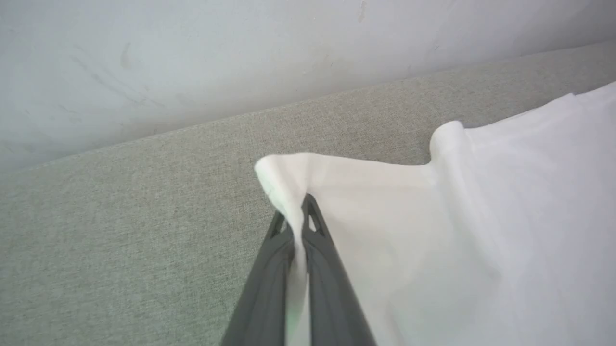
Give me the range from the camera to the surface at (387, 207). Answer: About 6.0 inches.
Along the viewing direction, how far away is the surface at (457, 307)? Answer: About 4.9 inches.
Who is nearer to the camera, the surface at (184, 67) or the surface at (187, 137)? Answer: The surface at (187, 137).
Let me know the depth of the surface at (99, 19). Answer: About 7.0 inches.
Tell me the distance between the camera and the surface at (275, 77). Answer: About 10.7 inches.
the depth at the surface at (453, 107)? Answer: About 8.1 inches.
